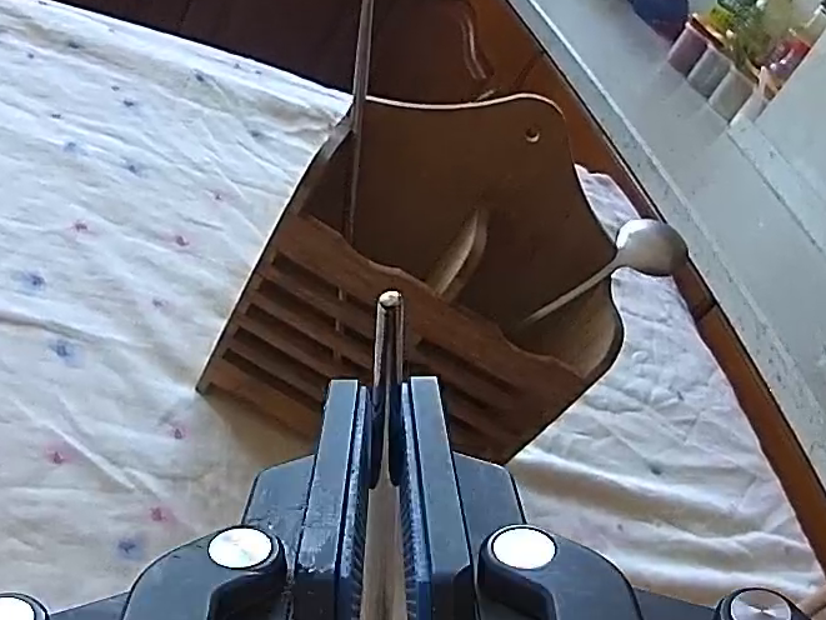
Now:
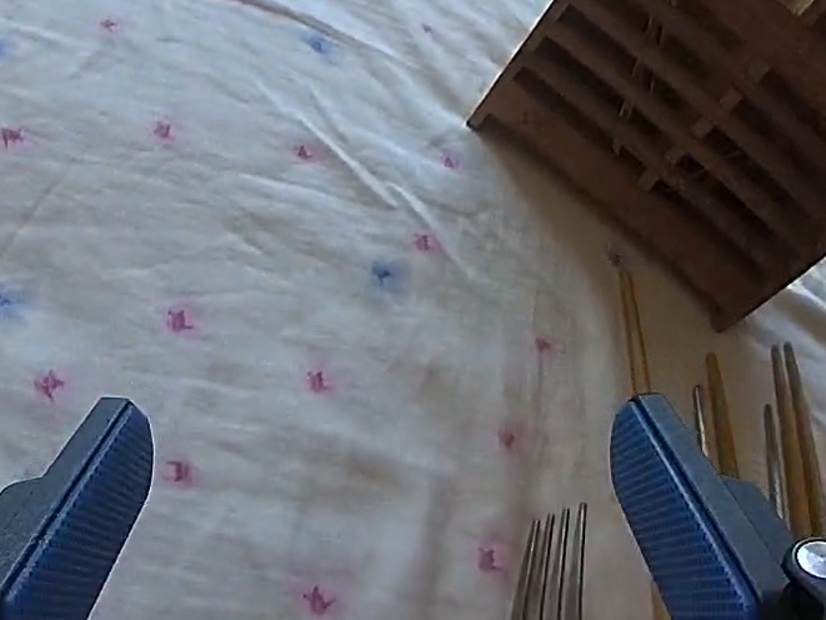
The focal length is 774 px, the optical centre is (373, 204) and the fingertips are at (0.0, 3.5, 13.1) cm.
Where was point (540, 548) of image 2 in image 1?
out of view
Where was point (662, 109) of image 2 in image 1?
[349, 372]
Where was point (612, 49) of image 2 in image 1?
[296, 333]
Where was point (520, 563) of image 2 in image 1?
out of view
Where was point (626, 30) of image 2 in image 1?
[304, 319]
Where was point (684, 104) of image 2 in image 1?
[362, 367]
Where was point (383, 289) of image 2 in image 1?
[129, 558]
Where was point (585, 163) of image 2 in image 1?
[294, 413]
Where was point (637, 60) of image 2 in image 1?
[319, 340]
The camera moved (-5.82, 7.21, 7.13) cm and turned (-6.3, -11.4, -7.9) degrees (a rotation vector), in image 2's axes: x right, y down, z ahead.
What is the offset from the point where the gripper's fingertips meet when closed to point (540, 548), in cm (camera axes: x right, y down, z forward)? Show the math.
Match in image 1: out of view, so can't triangulate
Estimated depth: about 19.5 cm
Right of the camera: about 4.6 cm
Down from the camera: about 9.5 cm
Offset = (right, down, depth) - fingertips = (4.6, 9.5, 19.5) - (0.0, 3.5, 13.1) = (4.6, 6.0, 6.4) cm
Would closing now pinch that exact spot? no
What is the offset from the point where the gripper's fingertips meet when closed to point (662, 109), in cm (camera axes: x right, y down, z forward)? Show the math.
Match in image 1: (349, 372)
Lens distortion: too large to triangulate
Estimated depth: about 26.2 cm
Right of the camera: about 10.4 cm
Down from the camera: about -3.4 cm
Offset = (right, down, depth) - fingertips = (10.4, -3.4, 26.2) - (0.0, 3.5, 13.1) = (10.4, -6.9, 13.1) cm
Would closing now pinch that exact spot? no
